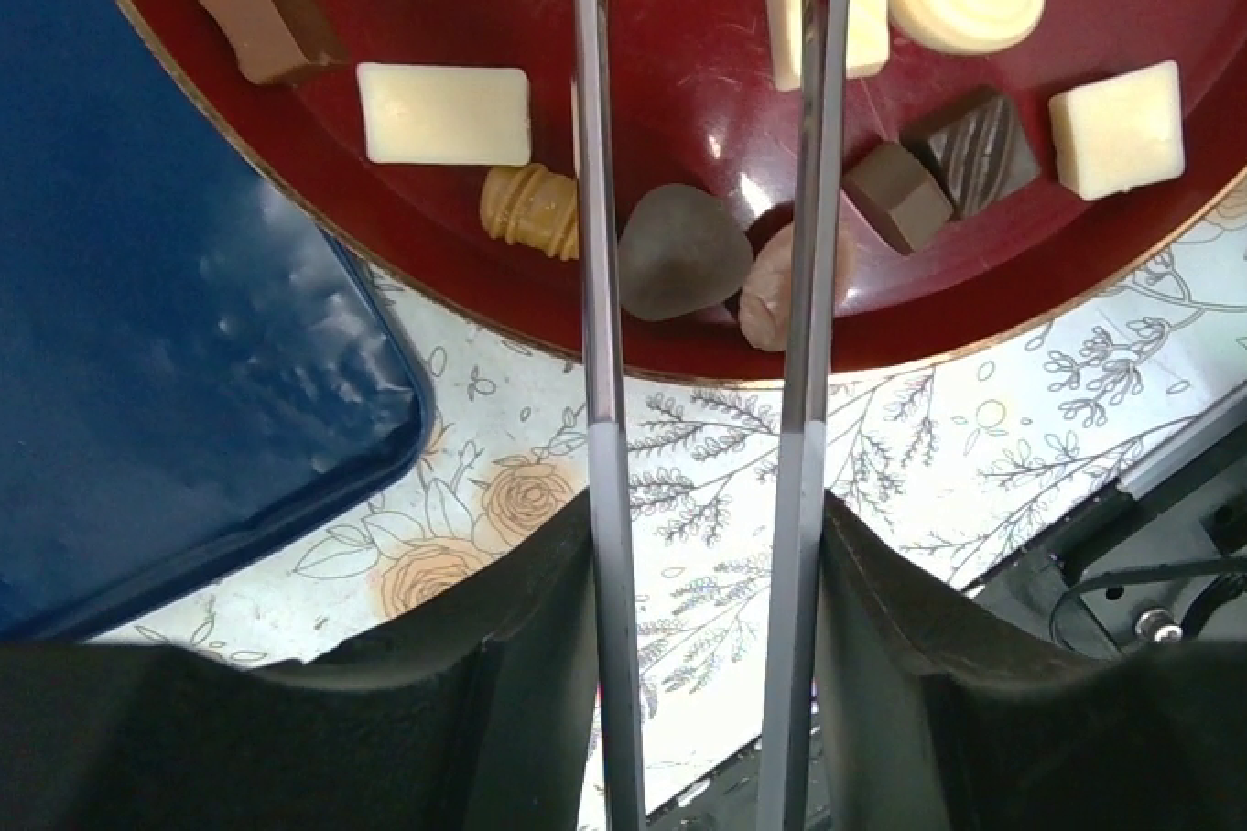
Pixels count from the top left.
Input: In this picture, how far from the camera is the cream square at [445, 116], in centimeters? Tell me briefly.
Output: The camera sees the cream square at [445, 116] at a depth of 17.6cm.
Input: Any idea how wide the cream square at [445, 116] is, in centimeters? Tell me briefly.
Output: A grasp on the cream square at [445, 116] requires a jaw opening of about 2.1cm.
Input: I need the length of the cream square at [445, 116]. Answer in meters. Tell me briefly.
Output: In real life, the cream square at [445, 116] is about 0.036m long.
